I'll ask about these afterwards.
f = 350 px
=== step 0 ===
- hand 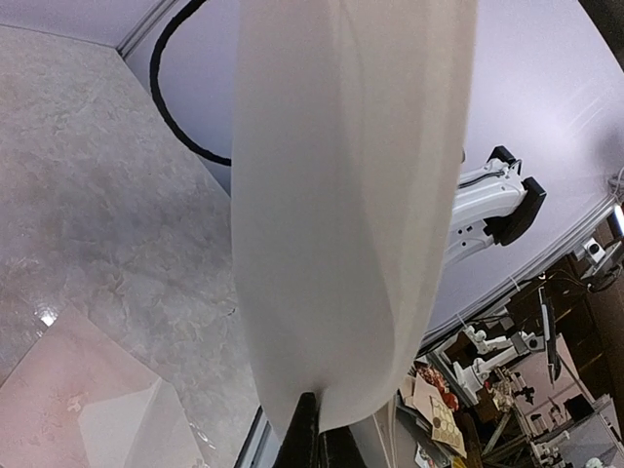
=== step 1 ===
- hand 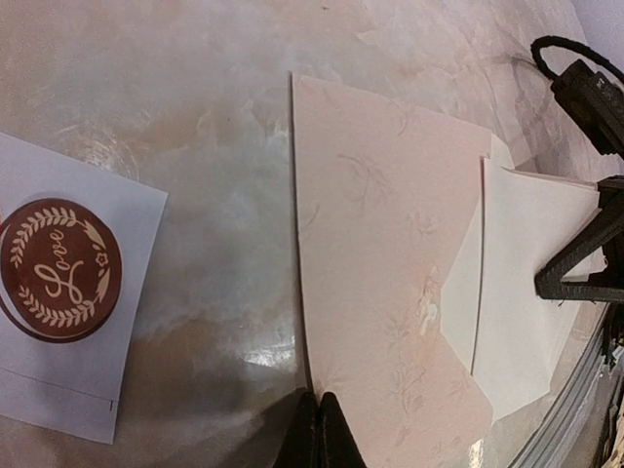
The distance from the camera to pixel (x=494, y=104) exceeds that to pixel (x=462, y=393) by 21 mm.
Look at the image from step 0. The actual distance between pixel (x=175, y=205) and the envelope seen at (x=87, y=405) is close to 344 mm.
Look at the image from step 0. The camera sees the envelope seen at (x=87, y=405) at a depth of 211 mm.
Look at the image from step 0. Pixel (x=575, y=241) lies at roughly 646 mm from the camera.
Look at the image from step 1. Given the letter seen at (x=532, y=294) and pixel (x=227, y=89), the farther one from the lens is the letter seen at (x=532, y=294).
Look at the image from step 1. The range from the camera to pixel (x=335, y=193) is 103 mm.
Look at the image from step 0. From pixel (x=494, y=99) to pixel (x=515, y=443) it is 3618 mm.
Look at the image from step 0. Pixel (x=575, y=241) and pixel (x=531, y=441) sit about 3002 mm from each other.
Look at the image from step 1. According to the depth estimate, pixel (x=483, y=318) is 143 mm from the camera.
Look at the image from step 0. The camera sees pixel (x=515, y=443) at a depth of 2678 mm.
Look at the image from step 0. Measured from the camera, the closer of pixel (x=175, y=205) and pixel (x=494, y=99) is pixel (x=175, y=205).
